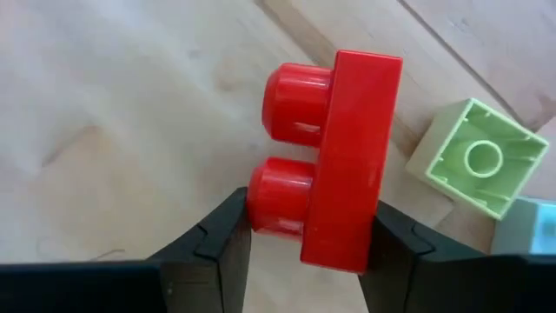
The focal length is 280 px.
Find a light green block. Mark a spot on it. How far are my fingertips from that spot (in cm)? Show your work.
Where the fingertips would meet: pixel (304, 202), depth ≈ 10.9 cm
Light green block: pixel (478, 155), depth ≈ 10.3 cm
Forward = object depth - fingertip depth = 10.3 - 10.9 = -0.6 cm
Right of the fingertips ≈ 6.3 cm
Down from the fingertips ≈ -1.8 cm
Total distance = √(forward² + right² + down²) = √((-0.6)² + 6.3² + (-1.8)²) = 6.6 cm
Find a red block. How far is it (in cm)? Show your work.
Location: (327, 105)
Opposite edges: (301, 260), (338, 52)
Apparent size = √((338 - 301)² + (260 - 52)²) = 211 px
Actual size ≈ 6.1 cm
Depth = focal length · actual size / apparent size = 280 · 6.1 / 211 = 8.1 cm
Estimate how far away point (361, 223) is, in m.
0.080
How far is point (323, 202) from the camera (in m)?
0.081
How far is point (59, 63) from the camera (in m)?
0.129
